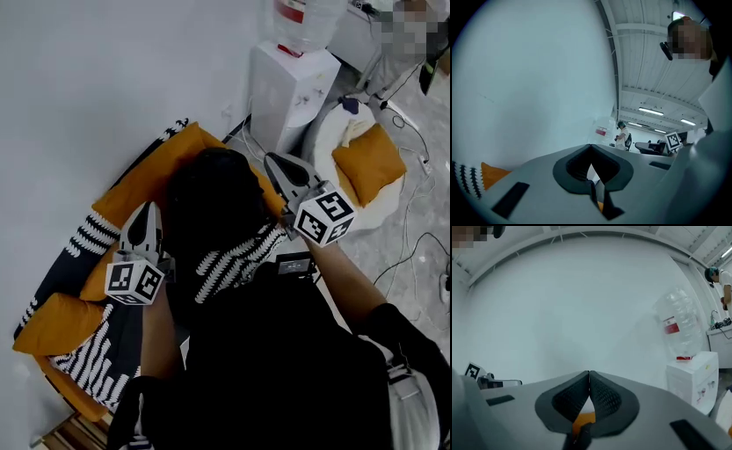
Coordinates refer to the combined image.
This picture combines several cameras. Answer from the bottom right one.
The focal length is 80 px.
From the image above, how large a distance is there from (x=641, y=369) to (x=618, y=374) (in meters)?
0.201

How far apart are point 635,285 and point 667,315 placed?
0.467 metres

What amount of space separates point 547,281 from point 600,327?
713 mm

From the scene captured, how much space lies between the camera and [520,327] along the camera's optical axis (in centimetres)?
62.3

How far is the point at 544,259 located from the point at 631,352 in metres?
1.434

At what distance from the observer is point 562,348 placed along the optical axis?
61.4 centimetres

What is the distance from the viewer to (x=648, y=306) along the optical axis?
2.246 ft

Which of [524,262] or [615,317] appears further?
[524,262]

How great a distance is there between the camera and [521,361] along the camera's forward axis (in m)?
0.584

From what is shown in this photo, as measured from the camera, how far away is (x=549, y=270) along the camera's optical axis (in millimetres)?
711

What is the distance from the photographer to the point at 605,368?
1.985ft

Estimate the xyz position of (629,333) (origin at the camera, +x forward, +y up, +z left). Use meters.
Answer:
(0.645, 0.035, -0.303)

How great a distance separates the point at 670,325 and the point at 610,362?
0.486 metres

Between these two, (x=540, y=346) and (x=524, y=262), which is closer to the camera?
(x=540, y=346)

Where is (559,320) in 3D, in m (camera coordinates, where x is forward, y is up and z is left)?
(0.641, 0.135, 0.263)

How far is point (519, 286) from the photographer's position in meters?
0.680

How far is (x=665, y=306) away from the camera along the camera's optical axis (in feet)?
1.479

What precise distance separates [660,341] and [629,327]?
0.326 metres

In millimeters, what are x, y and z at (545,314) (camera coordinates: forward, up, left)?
(645, 193, 393)

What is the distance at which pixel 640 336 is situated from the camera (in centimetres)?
64.4

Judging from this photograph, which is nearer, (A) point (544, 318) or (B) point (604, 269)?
(A) point (544, 318)
